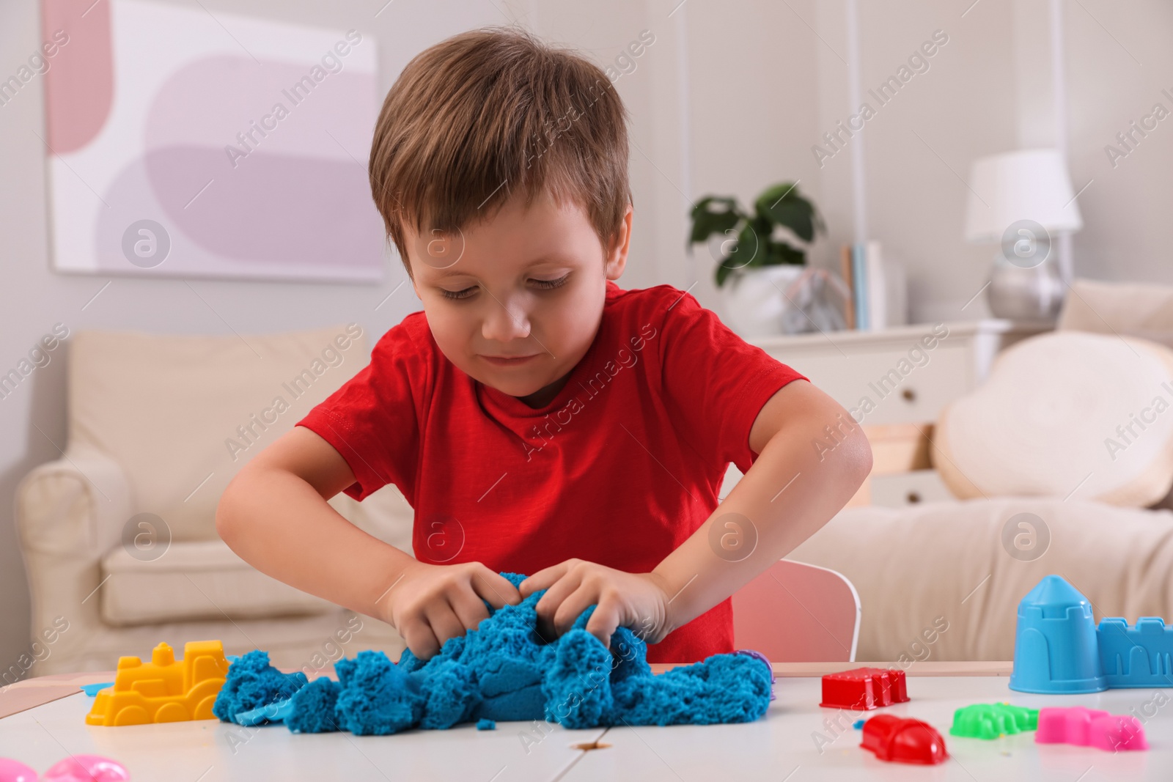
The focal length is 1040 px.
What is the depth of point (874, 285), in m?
2.941
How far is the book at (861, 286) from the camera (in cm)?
295.7
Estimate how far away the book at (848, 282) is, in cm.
300.4
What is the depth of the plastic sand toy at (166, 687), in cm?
56.8
